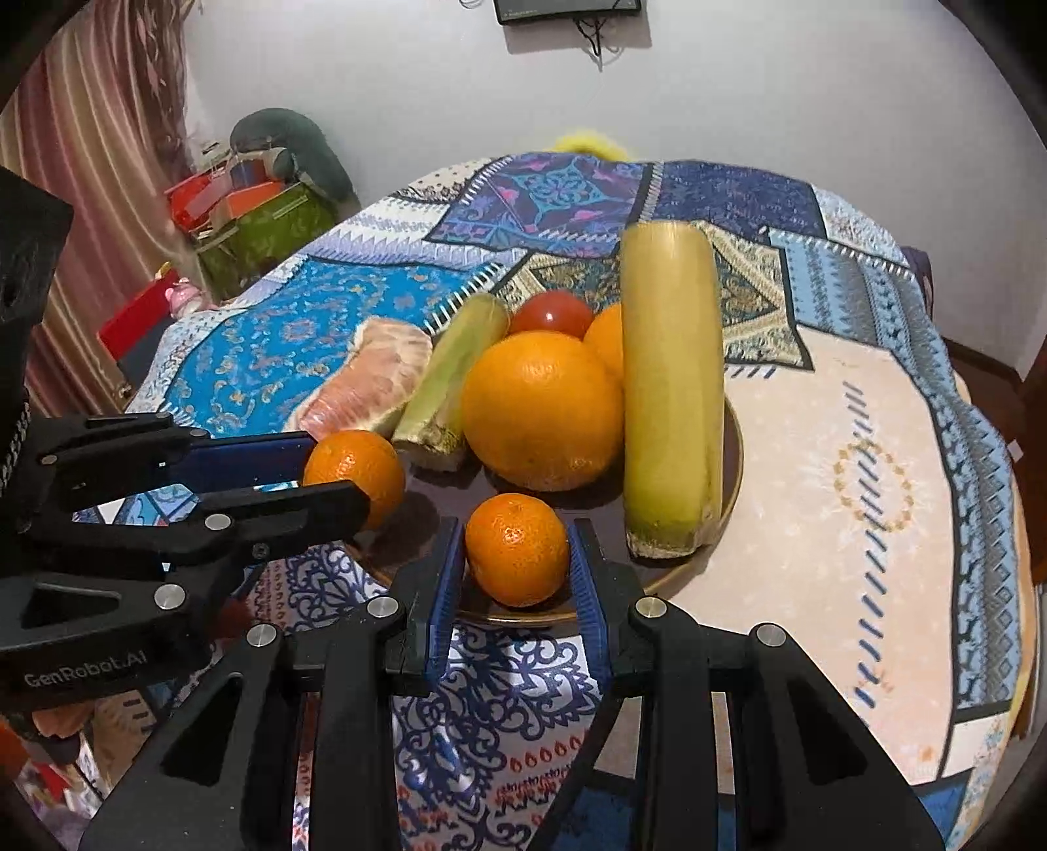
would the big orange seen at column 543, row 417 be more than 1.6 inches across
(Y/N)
Y
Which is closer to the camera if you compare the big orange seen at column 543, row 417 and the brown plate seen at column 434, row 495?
big orange
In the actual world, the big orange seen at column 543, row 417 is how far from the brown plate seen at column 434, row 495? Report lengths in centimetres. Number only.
6.8
